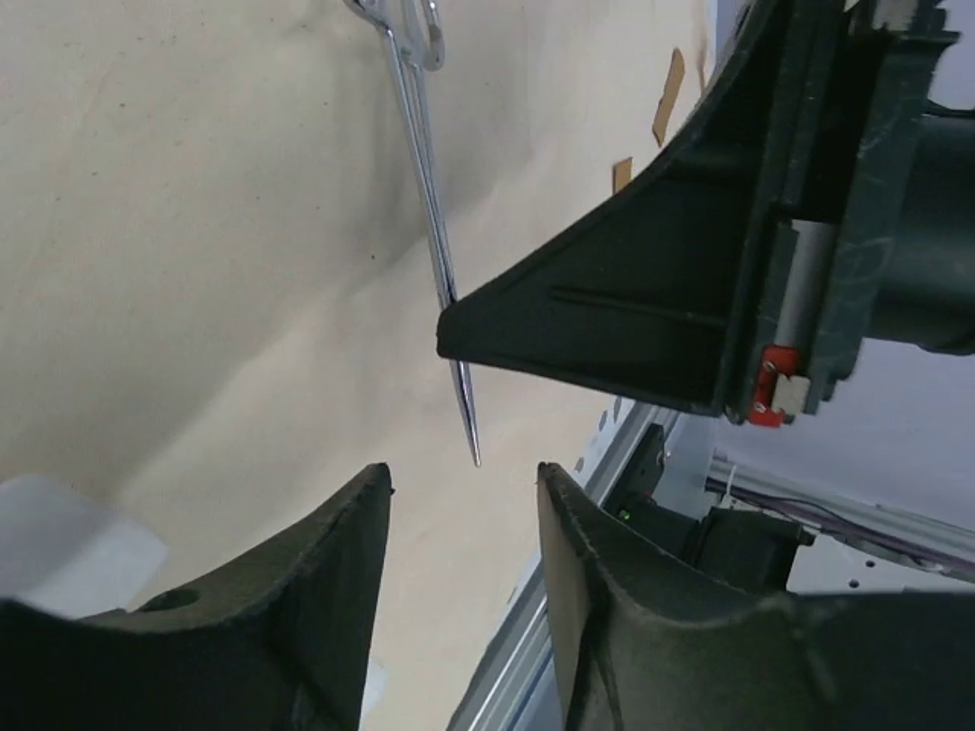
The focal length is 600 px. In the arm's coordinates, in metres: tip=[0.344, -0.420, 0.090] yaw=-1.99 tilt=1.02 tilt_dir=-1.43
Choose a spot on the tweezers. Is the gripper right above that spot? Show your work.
Tweezers: pixel (415, 52)
Going straight down, the gripper lands at: (286, 399)
Offset right in the image ≈ 0.062 m
Offset up in the image ≈ 0.104 m
Image right, in the arm's axes = (cos(yaw), sin(yaw)) = (cos(-1.99), sin(-1.99)) = (-0.407, -0.913)
Image up, in the arm's axes = (-sin(yaw), cos(yaw)) = (0.913, -0.407)
Move = offset right · image right + offset up · image up = 0.062 · (-0.407, -0.913) + 0.104 · (0.913, -0.407) = (0.070, -0.099) m
Target = tip + move = (0.344, -0.420) + (0.070, -0.099) = (0.414, -0.519) m
Distance to move = √(0.070² + (-0.099)²) = 0.121 m
Lined up (within 0.02 m)? 0.121 ≥ 0.02, so no
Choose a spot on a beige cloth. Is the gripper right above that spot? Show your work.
Beige cloth: pixel (218, 303)
Going straight down, the gripper lands at: (286, 399)
Offset right in the image ≈ -0.018 m
Offset up in the image ≈ 0.036 m
Image right, in the arm's axes = (cos(yaw), sin(yaw)) = (cos(-1.99), sin(-1.99)) = (-0.407, -0.913)
Image up, in the arm's axes = (-sin(yaw), cos(yaw)) = (0.913, -0.407)
Move = offset right · image right + offset up · image up = -0.018 · (-0.407, -0.913) + 0.036 · (0.913, -0.407) = (0.040, 0.002) m
Target = tip + move = (0.344, -0.420) + (0.040, 0.002) = (0.384, -0.418) m
Distance to move = √(0.040² + 0.002²) = 0.040 m
Lined up (within 0.02 m)? 0.040 ≥ 0.02, so no
